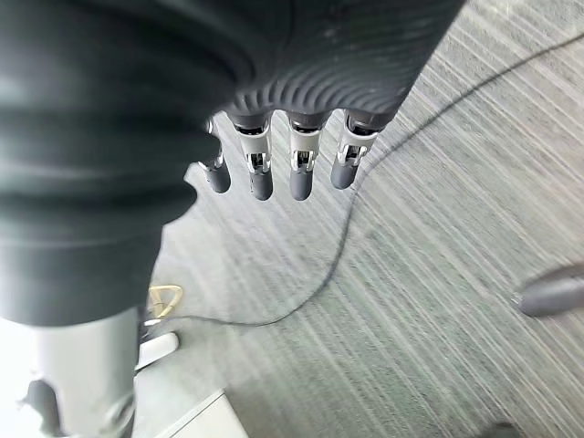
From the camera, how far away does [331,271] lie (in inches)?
25.76

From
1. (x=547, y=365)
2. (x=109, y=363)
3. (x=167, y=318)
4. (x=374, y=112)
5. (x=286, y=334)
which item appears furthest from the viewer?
(x=167, y=318)

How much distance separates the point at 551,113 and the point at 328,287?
20.25 inches

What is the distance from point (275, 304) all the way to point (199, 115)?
681 millimetres

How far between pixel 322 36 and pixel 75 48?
0.161 feet

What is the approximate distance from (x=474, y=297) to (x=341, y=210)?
0.303 metres

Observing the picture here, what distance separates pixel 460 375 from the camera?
55.3 centimetres

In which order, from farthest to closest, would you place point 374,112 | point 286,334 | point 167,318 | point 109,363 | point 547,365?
1. point 167,318
2. point 286,334
3. point 547,365
4. point 374,112
5. point 109,363

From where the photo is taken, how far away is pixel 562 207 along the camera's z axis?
1.602ft

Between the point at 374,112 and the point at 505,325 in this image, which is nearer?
the point at 374,112

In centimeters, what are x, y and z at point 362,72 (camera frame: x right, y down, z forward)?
(2.2, -4.3, 7.6)

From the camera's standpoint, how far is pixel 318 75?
0.250 ft

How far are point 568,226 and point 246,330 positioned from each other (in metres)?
0.684

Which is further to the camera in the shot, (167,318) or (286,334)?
(167,318)

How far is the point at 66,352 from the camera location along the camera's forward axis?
2.16 inches

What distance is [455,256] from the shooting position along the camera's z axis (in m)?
0.557

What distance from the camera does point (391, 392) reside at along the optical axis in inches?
23.74

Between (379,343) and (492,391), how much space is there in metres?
0.206

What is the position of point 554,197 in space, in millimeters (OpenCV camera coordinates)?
(473, -65, 492)

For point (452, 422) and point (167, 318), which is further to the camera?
point (167, 318)

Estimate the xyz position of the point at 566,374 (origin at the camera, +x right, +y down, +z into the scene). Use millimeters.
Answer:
(493, 239, 486)

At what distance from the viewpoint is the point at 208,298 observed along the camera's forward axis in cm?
79.9

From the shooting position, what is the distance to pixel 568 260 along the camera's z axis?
0.486 meters
